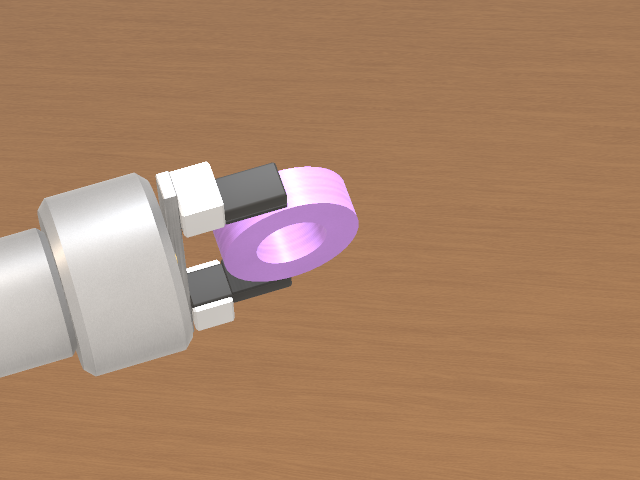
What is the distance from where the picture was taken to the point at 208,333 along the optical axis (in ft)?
10.477

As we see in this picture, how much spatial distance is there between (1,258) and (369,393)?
1855mm

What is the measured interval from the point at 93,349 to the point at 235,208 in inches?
3.32

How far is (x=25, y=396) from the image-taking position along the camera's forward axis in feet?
10.246

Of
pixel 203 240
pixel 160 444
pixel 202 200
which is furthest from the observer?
pixel 203 240

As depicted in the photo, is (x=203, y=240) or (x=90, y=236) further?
(x=203, y=240)

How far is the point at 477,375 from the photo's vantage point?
302.8cm

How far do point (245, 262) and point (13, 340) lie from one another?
0.358 feet

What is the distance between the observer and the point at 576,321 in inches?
122.11

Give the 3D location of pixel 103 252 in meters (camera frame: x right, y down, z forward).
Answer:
(-0.091, 0.005, 1.174)

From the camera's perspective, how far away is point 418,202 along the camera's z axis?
3412 millimetres

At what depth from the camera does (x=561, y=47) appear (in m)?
3.760

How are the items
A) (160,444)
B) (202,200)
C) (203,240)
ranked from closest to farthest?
(202,200)
(160,444)
(203,240)

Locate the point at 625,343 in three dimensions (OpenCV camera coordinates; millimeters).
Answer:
(331, 112, 3044)

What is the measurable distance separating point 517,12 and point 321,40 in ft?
0.899

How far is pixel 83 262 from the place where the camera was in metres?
1.173

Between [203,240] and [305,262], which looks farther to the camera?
[203,240]

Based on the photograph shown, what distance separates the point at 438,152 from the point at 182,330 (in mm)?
2350

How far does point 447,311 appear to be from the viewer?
10.373 ft

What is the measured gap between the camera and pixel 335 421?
9.789 ft

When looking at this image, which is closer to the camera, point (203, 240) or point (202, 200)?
point (202, 200)

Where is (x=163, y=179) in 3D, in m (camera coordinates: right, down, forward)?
(-0.065, -0.025, 1.164)

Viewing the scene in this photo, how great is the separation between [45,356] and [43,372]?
78.09 inches
